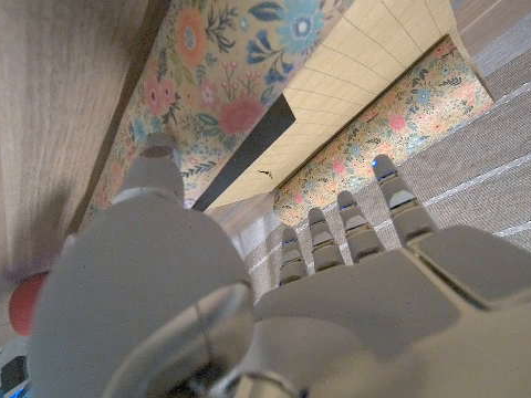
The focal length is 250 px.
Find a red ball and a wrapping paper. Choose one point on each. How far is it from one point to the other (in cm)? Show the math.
Red ball: pixel (24, 297), depth ≈ 35.8 cm
Wrapping paper: pixel (437, 95), depth ≈ 36.2 cm
Offset in the image plane ≈ 66.2 cm
Depth offset = 36.2 − 35.8 = 0.4 cm
Straight-line distance = √(offset in the image plane² + depth offset²) = √(66.2² + 0.4²) = 66.2 cm
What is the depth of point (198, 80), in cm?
11.6
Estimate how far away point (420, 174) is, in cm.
57.0
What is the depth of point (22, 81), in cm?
13.5
